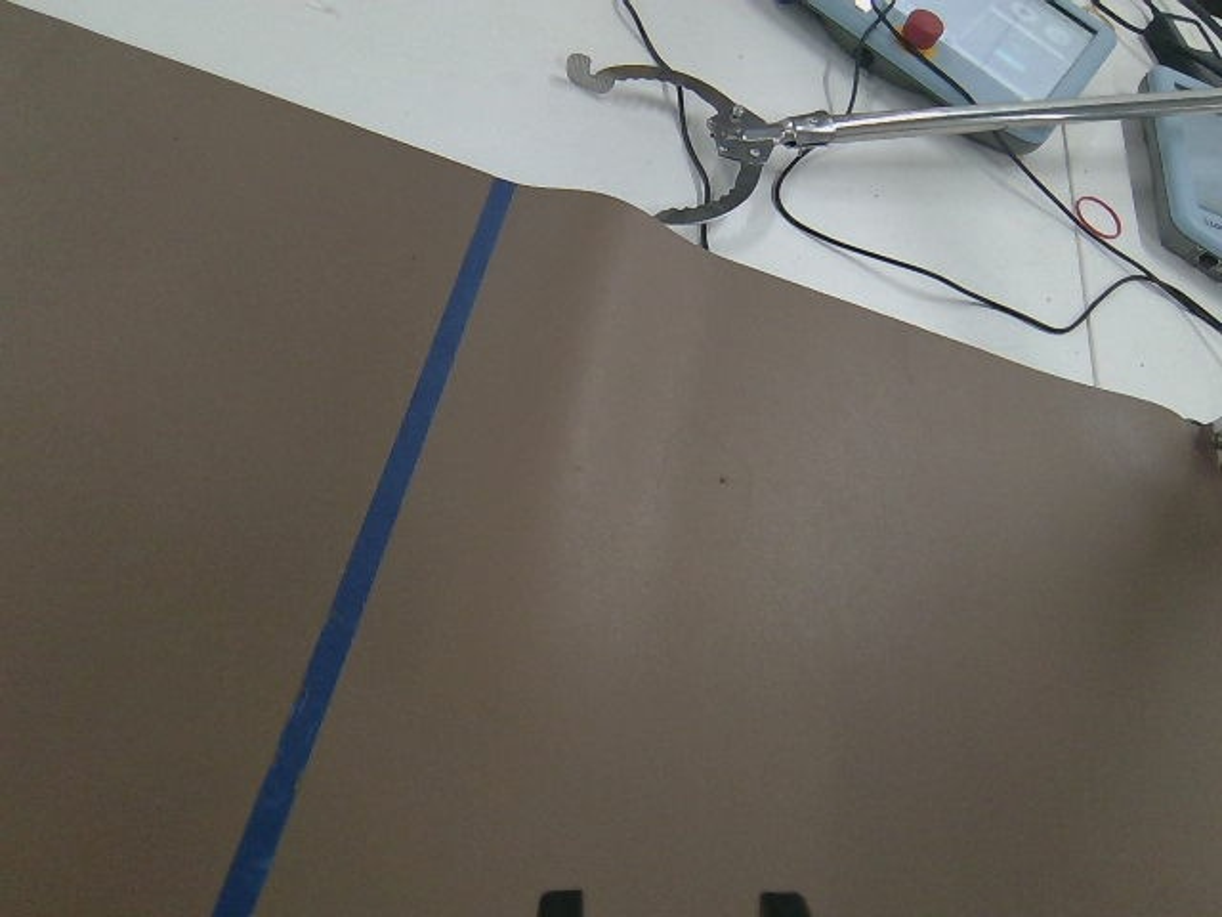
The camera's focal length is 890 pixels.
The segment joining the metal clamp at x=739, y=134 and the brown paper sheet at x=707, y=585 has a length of 14 inches.
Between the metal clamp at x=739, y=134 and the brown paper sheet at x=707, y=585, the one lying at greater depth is the metal clamp.
